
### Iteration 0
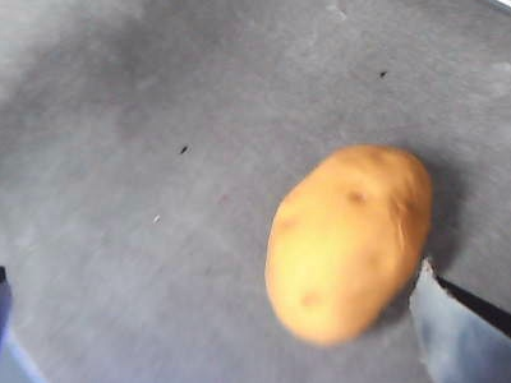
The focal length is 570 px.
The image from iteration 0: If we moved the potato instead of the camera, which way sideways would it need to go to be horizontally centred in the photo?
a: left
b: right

a


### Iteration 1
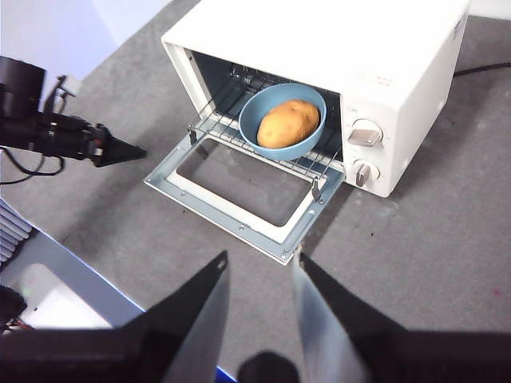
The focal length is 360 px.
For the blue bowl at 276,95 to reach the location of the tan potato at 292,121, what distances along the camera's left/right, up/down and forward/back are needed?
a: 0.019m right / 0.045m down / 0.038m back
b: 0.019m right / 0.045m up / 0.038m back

a

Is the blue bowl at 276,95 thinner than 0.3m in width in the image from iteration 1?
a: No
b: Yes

b

